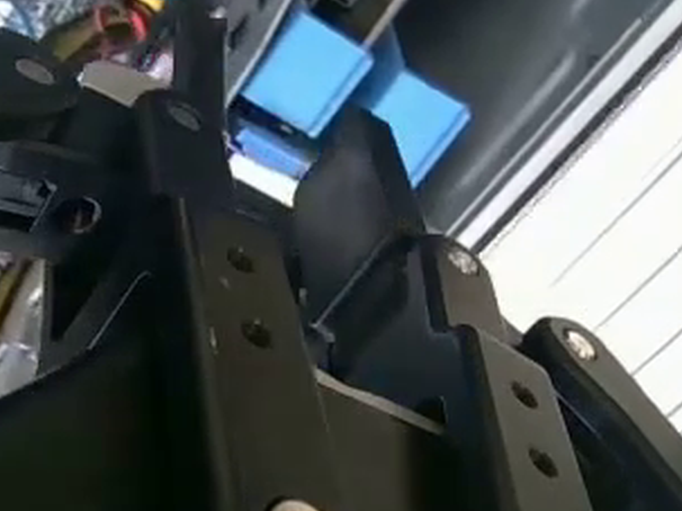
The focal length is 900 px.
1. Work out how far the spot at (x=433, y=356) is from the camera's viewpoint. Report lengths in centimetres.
roughly 10.7 cm
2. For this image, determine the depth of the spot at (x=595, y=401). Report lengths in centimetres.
roughly 11.4 cm
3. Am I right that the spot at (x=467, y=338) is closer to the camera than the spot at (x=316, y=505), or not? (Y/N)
N
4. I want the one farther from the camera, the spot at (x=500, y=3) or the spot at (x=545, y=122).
the spot at (x=500, y=3)
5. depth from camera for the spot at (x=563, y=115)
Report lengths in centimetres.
roughly 21.5 cm
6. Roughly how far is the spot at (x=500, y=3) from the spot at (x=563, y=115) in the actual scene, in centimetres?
roughly 7.0 cm
